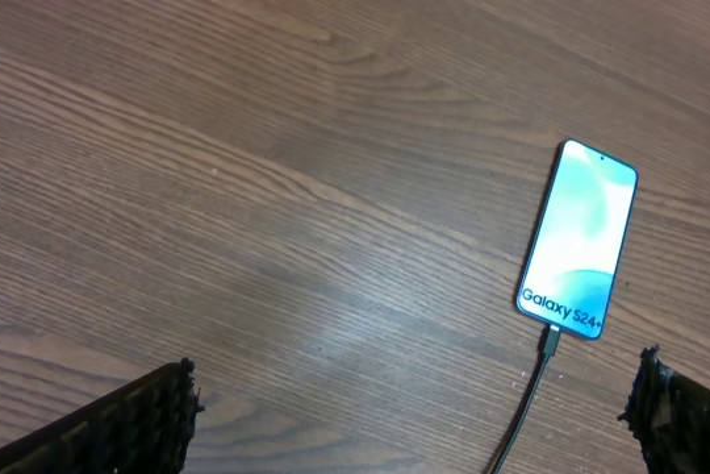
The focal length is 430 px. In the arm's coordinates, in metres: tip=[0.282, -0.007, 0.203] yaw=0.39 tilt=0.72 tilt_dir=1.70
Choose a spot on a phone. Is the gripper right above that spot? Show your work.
Phone: at (566, 287)
Going straight down, the gripper lands at: (331, 356)
Offset right in the picture ≈ 0.180 m
Offset up in the picture ≈ 0.053 m
Picture right, in the arm's axes = (cos(yaw), sin(yaw)) = (cos(0.39), sin(0.39)) = (0.925, 0.380)
Picture up, in the arm's axes = (-sin(yaw), cos(yaw)) = (-0.380, 0.925)
Move = offset right × picture right + offset up × picture up = 0.180 × (0.925, 0.380) + 0.053 × (-0.380, 0.925) = (0.146, 0.117) m
New position = tip + move = (0.282, -0.007) + (0.146, 0.117) = (0.428, 0.110) m
Length of the move = √(0.146² + 0.117²) = 0.187 m
Lined up (within 0.02 m)? 0.187 ≥ 0.02, so no
